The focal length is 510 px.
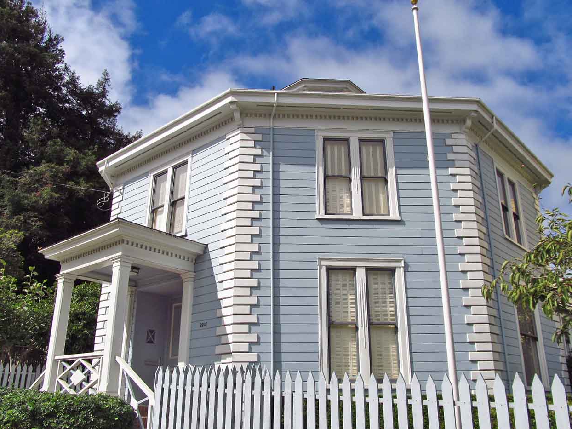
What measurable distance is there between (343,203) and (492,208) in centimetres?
368

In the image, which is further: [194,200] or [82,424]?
[194,200]

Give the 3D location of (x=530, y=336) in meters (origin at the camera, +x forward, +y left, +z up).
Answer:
(11.73, -5.69, -2.83)

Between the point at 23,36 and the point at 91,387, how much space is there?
26.4 m

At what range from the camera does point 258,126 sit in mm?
11501

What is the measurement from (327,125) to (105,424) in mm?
7414

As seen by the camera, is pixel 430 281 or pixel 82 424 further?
pixel 430 281

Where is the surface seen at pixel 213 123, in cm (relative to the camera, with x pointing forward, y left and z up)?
(1199, 169, 212)

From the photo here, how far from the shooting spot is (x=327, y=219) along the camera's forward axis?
35.5 feet

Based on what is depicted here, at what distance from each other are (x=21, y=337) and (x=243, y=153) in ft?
28.0

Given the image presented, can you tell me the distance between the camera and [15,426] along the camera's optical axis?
7454mm

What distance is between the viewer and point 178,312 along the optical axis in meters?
12.6

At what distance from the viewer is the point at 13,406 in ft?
25.2

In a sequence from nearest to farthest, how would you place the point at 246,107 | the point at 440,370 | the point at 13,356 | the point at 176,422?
the point at 176,422, the point at 440,370, the point at 246,107, the point at 13,356

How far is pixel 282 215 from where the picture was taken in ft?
35.5

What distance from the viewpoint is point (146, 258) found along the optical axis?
392 inches

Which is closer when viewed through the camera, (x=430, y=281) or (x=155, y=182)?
(x=430, y=281)

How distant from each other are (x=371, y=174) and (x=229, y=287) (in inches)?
157

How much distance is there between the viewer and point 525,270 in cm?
726

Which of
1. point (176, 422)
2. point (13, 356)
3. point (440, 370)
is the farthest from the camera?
point (13, 356)

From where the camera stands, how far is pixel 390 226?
10.7 metres

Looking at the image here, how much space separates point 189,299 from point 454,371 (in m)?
6.07

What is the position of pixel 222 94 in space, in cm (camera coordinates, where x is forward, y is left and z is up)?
(1136, 140, 266)
